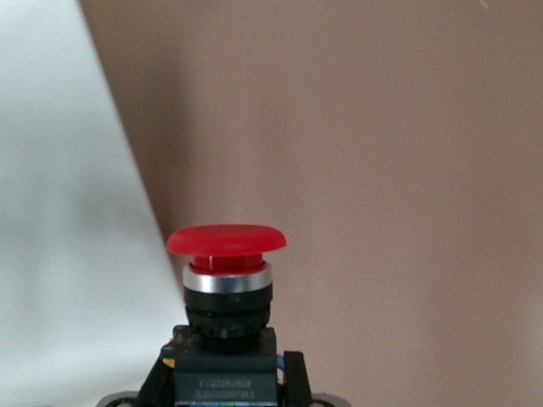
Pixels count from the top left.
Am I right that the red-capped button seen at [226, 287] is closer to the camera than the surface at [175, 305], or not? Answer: Yes.
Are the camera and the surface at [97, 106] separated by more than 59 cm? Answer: No.
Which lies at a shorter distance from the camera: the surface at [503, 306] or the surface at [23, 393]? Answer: surface at [23, 393]
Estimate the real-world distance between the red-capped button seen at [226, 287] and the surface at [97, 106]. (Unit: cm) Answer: 18.0
